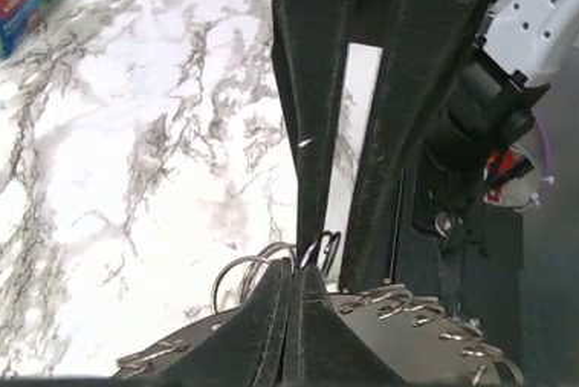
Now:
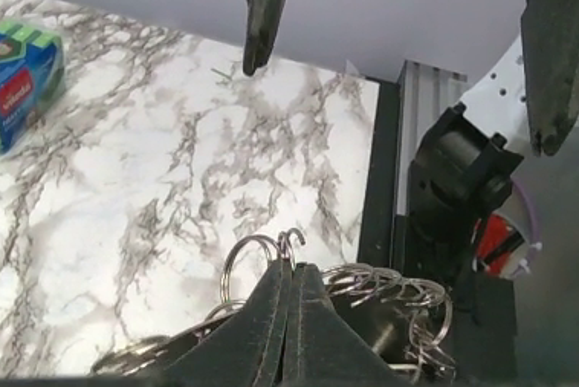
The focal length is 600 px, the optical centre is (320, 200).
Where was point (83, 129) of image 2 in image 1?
[87, 35]
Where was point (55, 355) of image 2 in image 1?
[66, 272]
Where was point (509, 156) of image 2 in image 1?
[530, 92]
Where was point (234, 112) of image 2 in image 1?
[246, 23]
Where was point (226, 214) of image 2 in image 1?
[237, 133]
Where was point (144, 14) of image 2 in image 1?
out of view
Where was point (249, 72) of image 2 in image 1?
moved
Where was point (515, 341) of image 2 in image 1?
[520, 275]
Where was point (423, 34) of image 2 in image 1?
out of view
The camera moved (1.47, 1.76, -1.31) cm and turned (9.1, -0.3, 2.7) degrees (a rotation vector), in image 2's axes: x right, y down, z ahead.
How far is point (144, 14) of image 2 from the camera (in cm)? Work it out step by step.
Same point in image 1: out of view, so can't triangulate
Depth by eye ≈ 83.6 cm
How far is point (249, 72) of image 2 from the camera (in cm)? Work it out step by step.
Same point in image 1: it moved, so can't triangulate
Depth by eye ≈ 14.3 cm
